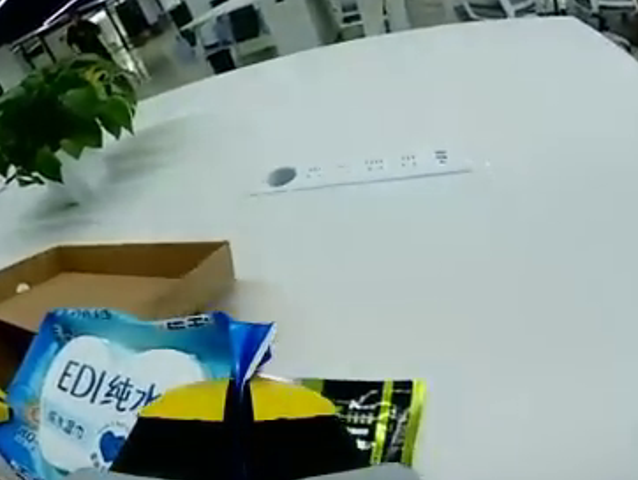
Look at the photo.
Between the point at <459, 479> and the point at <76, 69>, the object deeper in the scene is the point at <76, 69>.
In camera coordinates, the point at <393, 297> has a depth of 0.32m.
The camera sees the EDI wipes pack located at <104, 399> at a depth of 0.14m.
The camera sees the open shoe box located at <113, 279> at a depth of 0.39m.
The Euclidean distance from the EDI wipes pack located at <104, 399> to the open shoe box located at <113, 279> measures 0.29m.
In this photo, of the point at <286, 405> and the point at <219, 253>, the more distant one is the point at <219, 253>.
